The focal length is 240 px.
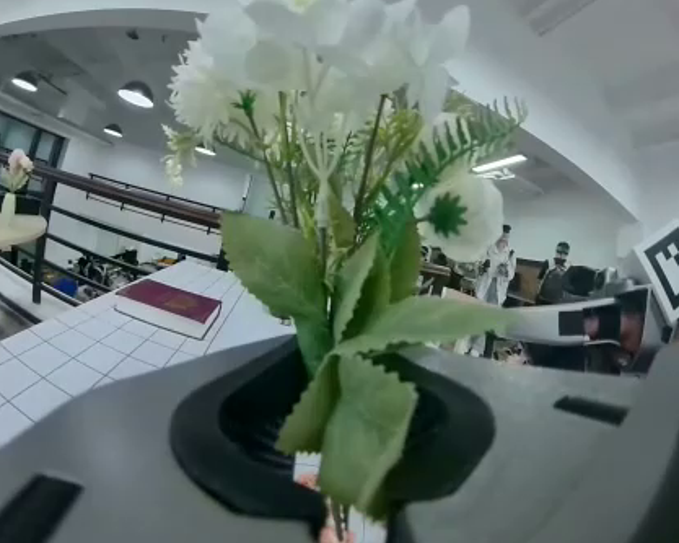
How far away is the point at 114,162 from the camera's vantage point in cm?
402.3

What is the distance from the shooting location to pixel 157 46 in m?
1.975

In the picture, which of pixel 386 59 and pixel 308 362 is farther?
pixel 308 362

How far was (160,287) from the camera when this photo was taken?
0.566m

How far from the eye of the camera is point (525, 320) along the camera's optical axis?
0.172 metres

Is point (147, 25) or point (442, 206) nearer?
point (442, 206)

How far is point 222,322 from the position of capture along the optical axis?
615 mm

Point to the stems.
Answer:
(337, 520)

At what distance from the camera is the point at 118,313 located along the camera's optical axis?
1.455 feet

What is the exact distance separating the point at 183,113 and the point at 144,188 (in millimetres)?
6351

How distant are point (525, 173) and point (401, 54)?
213.74 inches

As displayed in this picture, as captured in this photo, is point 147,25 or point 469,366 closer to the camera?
point 469,366

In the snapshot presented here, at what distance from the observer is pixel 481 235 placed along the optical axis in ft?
0.362

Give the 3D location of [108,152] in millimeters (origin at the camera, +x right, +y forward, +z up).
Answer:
(-5440, 3908, 2495)

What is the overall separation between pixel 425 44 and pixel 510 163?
16.038 ft

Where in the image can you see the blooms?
(328,64)

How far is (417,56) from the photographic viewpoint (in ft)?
0.235

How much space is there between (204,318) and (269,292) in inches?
20.10

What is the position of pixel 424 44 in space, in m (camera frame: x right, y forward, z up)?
(0.036, 0.070, 0.089)
